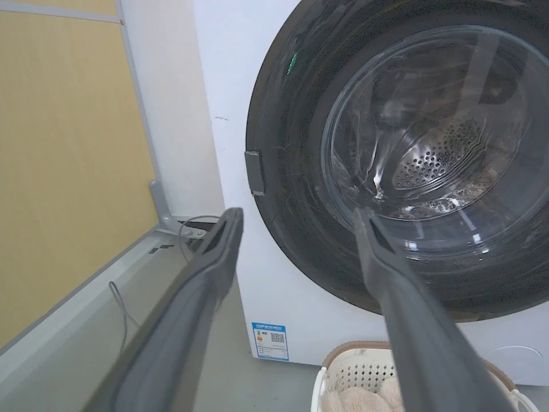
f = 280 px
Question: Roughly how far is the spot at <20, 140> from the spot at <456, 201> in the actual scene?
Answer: 92.8 centimetres

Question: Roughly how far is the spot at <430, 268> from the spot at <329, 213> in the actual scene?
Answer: 17.5 centimetres

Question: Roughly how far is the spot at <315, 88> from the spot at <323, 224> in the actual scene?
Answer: 19.3 centimetres

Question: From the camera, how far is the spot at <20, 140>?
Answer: 68.3 centimetres

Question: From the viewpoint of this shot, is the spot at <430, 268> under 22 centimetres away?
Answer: no

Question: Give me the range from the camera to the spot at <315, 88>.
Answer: 33.5 centimetres

